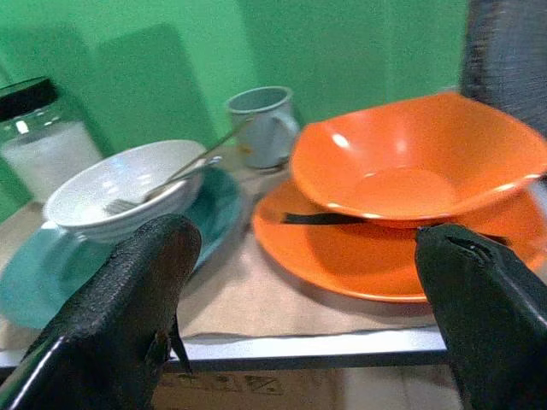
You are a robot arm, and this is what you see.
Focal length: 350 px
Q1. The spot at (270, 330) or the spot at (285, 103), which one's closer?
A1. the spot at (270, 330)

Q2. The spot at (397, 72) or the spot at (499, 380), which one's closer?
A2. the spot at (499, 380)

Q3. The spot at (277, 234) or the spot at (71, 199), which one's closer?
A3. the spot at (277, 234)

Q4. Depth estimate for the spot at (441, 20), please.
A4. 41.2 centimetres

